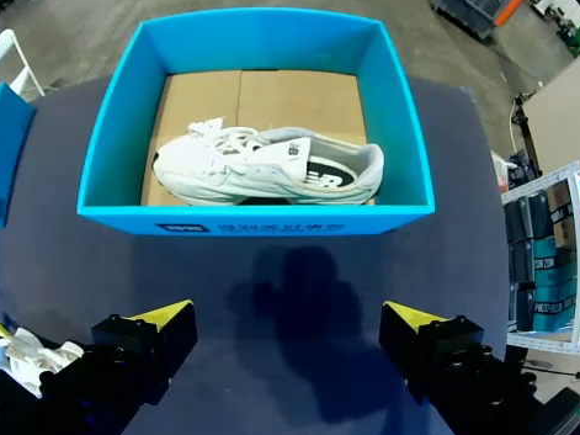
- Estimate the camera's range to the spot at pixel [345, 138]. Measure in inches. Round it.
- approximately 15 in
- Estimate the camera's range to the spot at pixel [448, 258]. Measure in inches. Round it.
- approximately 15 in
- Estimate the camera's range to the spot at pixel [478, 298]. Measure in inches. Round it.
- approximately 14 in
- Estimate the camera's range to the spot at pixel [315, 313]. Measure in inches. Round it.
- approximately 13 in
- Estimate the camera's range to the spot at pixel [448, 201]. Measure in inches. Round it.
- approximately 16 in
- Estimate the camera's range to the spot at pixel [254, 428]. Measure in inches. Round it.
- approximately 12 in
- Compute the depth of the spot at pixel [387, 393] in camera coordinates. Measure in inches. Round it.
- approximately 13 in
